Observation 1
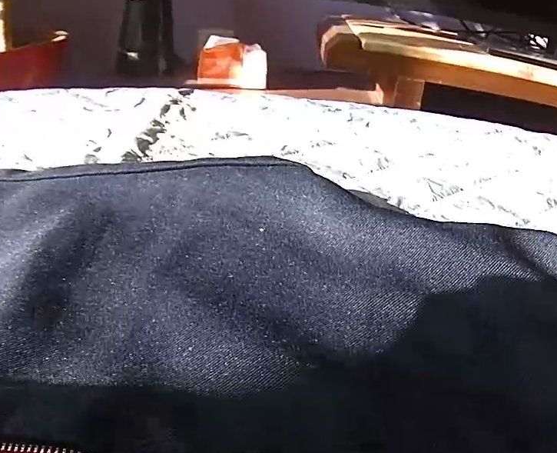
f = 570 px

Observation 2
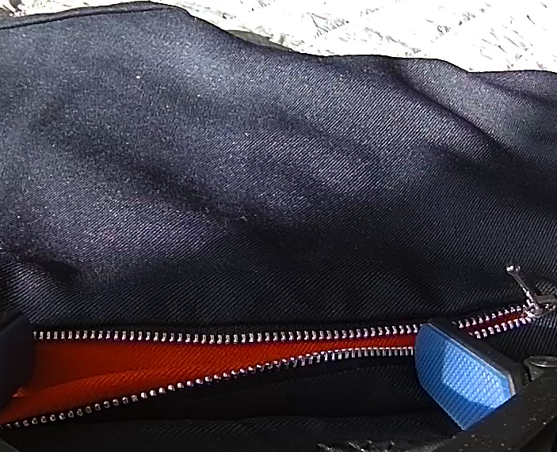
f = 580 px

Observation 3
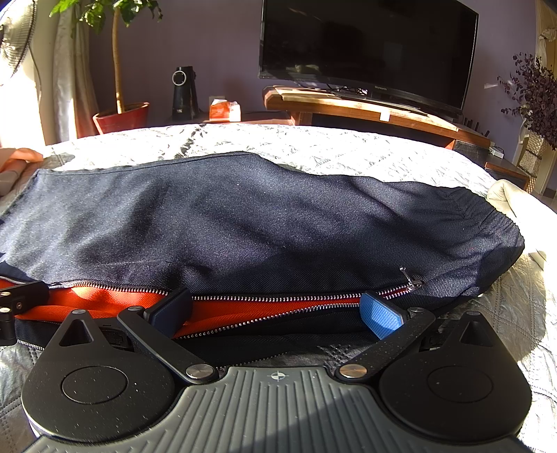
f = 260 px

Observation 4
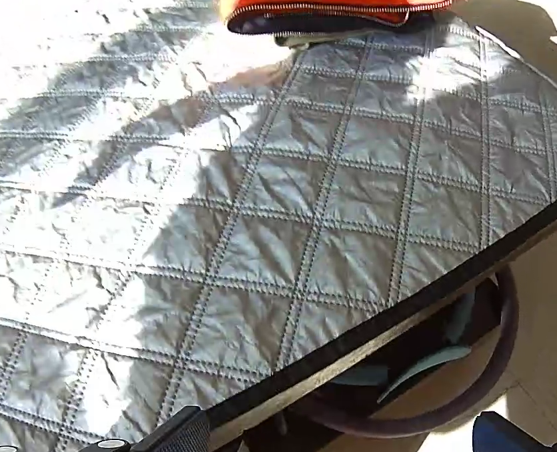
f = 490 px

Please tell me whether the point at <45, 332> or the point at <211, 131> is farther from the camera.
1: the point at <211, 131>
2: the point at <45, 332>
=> 1
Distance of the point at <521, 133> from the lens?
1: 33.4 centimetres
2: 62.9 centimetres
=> 1
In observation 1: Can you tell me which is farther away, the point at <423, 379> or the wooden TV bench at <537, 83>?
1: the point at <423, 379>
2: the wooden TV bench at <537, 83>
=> 2
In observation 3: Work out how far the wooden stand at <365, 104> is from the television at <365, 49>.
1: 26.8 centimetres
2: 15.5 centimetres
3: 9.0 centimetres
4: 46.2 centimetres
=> 1
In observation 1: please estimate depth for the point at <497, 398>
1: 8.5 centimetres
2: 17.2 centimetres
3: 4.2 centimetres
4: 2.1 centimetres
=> 2
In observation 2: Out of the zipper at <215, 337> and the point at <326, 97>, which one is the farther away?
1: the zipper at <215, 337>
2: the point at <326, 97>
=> 2
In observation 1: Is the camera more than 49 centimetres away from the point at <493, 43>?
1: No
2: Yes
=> 2
